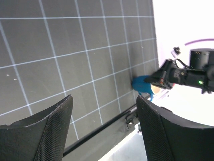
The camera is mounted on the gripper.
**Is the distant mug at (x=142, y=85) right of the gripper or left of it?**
right

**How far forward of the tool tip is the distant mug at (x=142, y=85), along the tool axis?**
0.252 m

